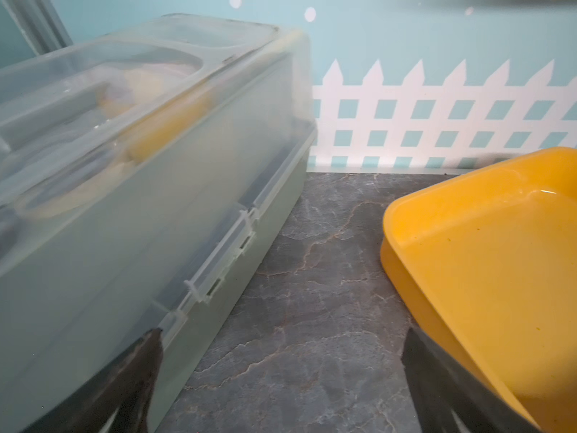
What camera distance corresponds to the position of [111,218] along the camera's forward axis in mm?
118

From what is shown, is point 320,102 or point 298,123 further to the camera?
point 320,102

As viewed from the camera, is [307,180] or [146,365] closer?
[146,365]

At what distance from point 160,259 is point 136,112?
0.266ft

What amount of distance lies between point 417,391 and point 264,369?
0.19 metres

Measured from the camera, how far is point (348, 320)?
270 mm

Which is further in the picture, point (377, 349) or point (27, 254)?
point (377, 349)

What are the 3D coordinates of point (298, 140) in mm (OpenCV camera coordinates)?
(11, -82, 277)

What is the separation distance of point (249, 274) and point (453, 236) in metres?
0.27

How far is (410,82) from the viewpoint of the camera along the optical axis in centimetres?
36.8

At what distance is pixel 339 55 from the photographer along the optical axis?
0.34 m

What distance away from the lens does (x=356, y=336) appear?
260mm

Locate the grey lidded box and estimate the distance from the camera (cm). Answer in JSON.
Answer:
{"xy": [82, 187], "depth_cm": 10.2}

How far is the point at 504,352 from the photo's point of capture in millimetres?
246

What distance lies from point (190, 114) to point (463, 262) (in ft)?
1.12

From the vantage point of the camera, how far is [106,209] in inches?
4.53

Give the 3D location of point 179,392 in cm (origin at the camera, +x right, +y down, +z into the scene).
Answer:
(-10.3, 15.5, 22.8)

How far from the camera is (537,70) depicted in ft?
1.17
